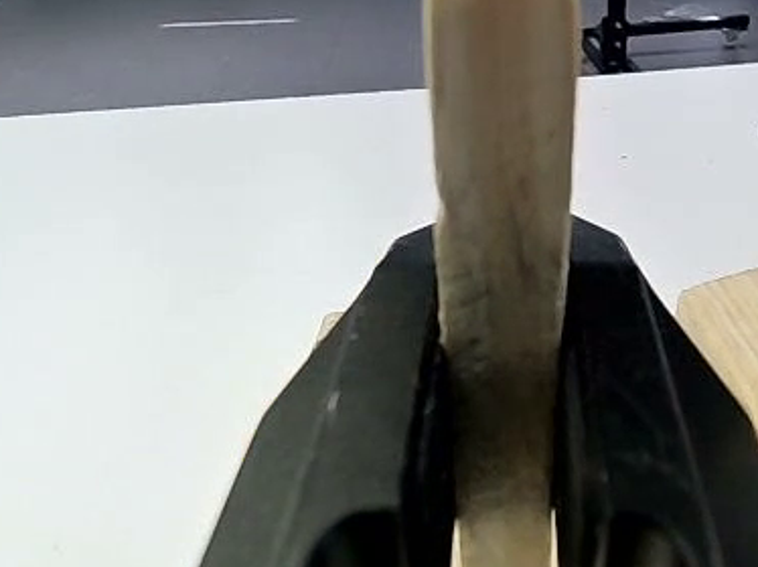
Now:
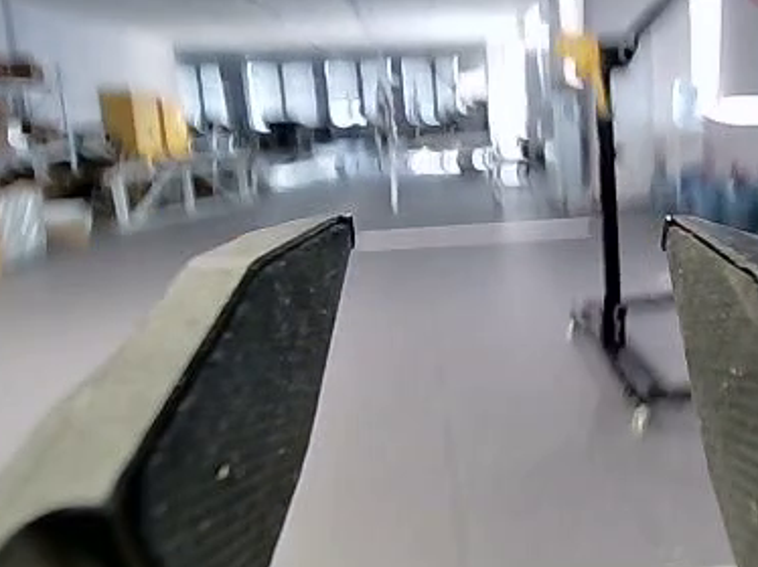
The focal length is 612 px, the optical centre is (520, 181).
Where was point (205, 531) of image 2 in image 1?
on the gripper
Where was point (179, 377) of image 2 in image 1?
on the gripper
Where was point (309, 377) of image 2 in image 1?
on the gripper
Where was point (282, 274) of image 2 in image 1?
on the gripper
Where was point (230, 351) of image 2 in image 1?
on the gripper
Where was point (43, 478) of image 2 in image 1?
on the gripper
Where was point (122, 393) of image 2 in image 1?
on the gripper
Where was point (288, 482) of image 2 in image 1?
on the gripper
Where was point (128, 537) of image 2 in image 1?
on the gripper
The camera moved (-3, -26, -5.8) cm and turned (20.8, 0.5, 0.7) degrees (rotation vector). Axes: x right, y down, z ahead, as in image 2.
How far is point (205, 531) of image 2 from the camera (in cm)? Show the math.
Same point in image 1: it moves with the camera, so can't triangulate
Depth: about 5.8 cm
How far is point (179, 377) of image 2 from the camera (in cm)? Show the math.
Same point in image 1: it moves with the camera, so can't triangulate
Depth: about 5.6 cm
